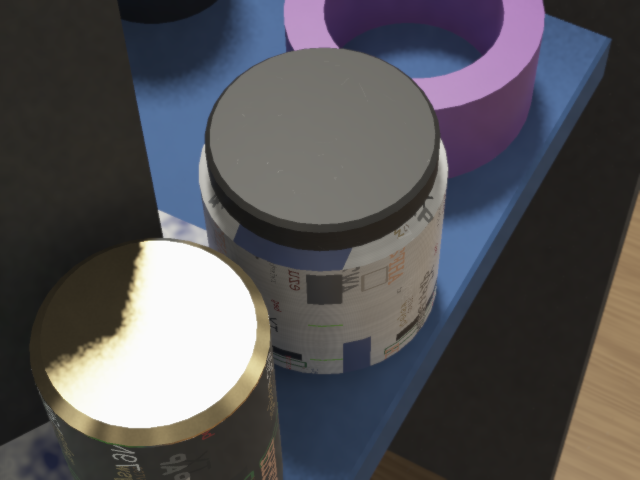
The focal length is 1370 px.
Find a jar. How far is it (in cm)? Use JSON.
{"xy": [328, 202], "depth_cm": 45.9}
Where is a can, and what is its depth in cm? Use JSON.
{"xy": [159, 366], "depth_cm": 41.1}
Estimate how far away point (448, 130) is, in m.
0.559
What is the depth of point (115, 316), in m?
0.421
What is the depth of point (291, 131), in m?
0.476
